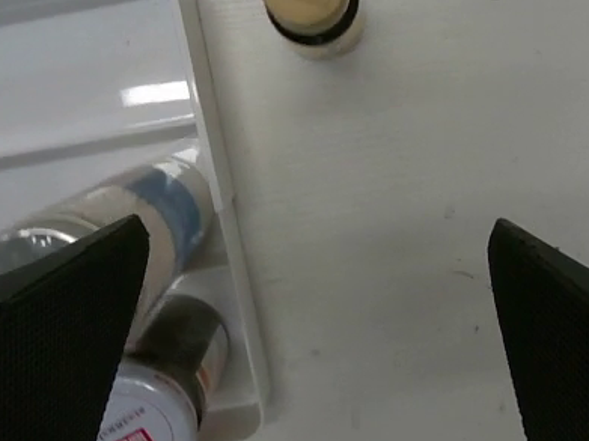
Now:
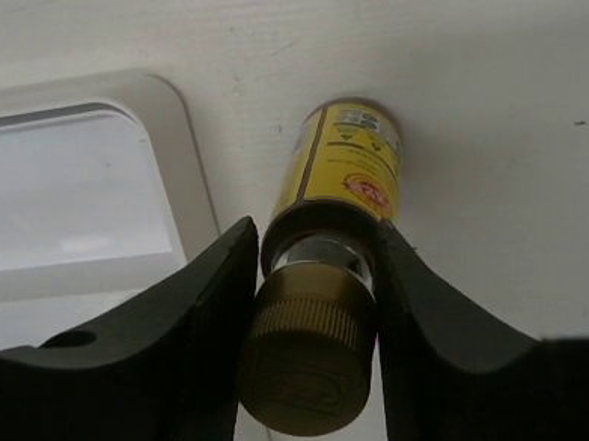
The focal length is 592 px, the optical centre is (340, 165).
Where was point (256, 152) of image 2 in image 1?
[251, 32]
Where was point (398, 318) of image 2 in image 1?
on the gripper
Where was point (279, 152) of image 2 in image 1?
[269, 31]
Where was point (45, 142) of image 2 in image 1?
[77, 26]
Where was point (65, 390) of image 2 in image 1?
on the gripper
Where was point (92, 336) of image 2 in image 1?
on the gripper
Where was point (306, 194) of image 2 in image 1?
moved
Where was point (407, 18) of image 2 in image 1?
out of view
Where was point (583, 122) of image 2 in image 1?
out of view
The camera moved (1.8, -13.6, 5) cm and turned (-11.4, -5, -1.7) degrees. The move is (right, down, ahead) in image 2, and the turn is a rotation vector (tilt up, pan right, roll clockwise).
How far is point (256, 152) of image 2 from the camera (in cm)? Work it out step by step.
Same point in image 1: (251, 32)
Lens distortion: small
Corrected for the turn = (251, 32) rotated by (11.4, 5, 1.7) degrees = (305, -99)
Disparity in y = -99 - 152 = -251 px
Pixels from centre = -99 - 165 = -264 px
Depth = (focal length · move down - pixels from centre · move ahead) / disparity = (592 · (-13.6) - (-264) · 5) / (-251) = (-8051.2 - (-1320)) / (-251) = -6731.2 / (-251) = 26.8 cm
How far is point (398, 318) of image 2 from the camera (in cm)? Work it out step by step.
Same point in image 1: it moves with the camera, so can't triangulate
Estimated depth ≈ 8.5 cm
